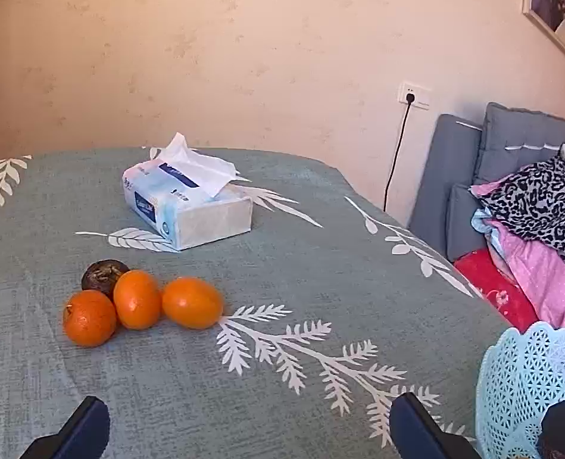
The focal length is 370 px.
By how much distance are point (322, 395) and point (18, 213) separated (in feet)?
1.23

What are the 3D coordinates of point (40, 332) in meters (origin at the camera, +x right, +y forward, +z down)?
(-0.174, 0.215, 0.068)

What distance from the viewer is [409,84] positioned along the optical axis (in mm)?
1372

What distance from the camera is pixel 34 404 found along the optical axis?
0.539ft

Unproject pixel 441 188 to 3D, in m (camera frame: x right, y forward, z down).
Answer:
(0.700, 1.514, -0.202)

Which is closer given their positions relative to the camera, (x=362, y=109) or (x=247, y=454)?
(x=247, y=454)

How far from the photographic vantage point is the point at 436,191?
60.55 inches

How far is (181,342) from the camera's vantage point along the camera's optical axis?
0.24m

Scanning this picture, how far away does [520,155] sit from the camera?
1.42 metres

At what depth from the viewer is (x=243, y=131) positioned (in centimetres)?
119.4

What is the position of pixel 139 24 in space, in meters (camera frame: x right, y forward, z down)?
(-0.393, 0.904, -0.627)

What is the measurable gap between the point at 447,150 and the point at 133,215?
4.764 feet

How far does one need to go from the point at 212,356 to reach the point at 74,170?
0.34 m

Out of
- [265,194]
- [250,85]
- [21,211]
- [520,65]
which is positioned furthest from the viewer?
[520,65]

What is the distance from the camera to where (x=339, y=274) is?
1.169ft

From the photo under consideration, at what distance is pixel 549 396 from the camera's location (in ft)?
0.74

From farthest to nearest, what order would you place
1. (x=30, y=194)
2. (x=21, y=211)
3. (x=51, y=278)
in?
(x=30, y=194) > (x=21, y=211) > (x=51, y=278)

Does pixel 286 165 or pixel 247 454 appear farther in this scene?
pixel 286 165

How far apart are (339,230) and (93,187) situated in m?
0.31

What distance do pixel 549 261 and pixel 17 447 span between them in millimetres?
1463

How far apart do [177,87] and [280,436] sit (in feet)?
3.50

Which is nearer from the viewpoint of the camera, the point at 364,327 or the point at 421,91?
the point at 364,327

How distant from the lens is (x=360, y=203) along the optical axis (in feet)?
1.78
